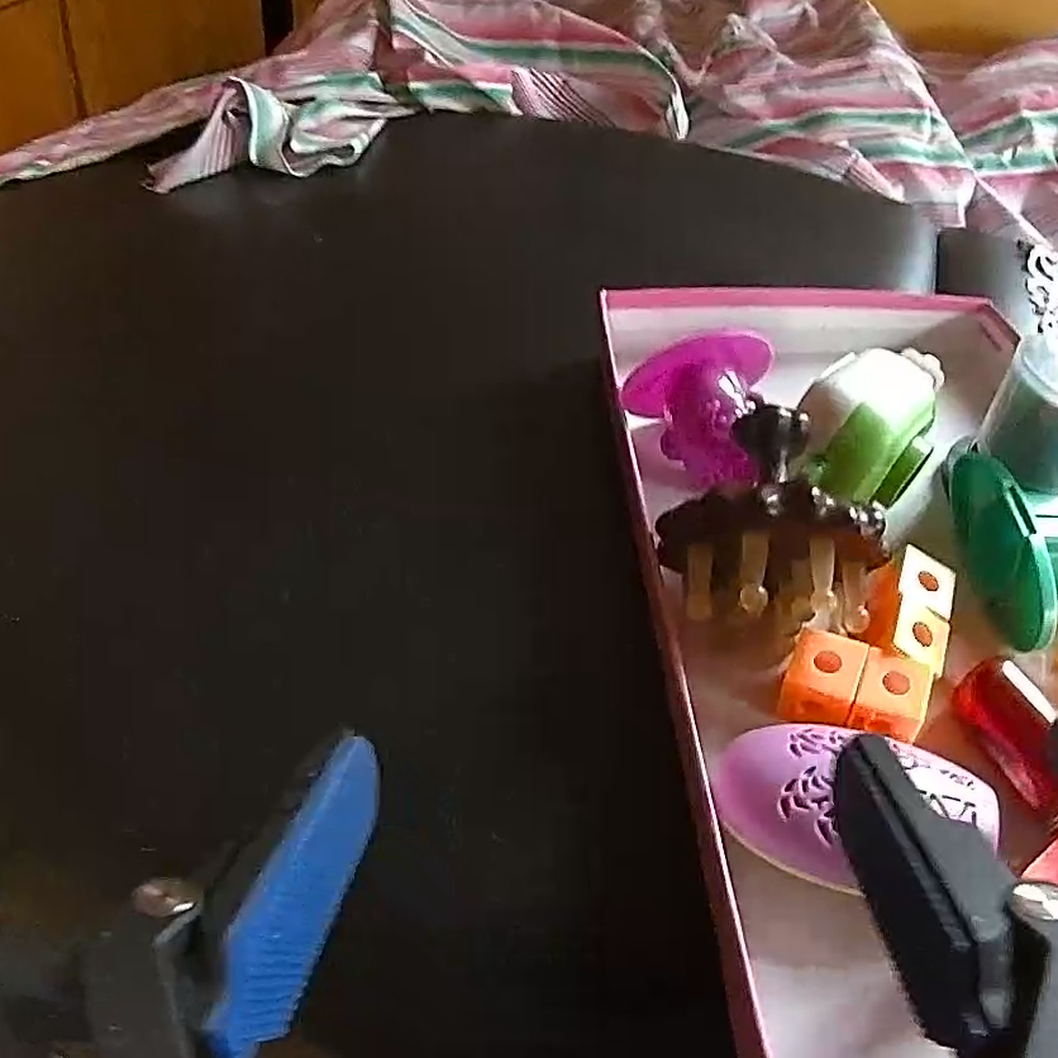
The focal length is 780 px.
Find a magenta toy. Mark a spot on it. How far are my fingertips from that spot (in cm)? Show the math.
Where the fingertips would meet: at (597, 733), depth ~ 13.1 cm
Magenta toy: at (701, 380), depth ~ 25.9 cm
Ahead = object depth - fingertip depth = 25.9 - 13.1 = 12.8 cm
Right of the fingertips ~ 3.5 cm
Down from the fingertips ~ -8.6 cm
Total distance = sqrt(ahead**2 + right**2 + down**2) = sqrt(12.8**2 + 3.5**2 + (-8.6)**2) = 15.8 cm
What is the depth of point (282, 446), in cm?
29.5
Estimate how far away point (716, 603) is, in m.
0.206
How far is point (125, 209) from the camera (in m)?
0.461
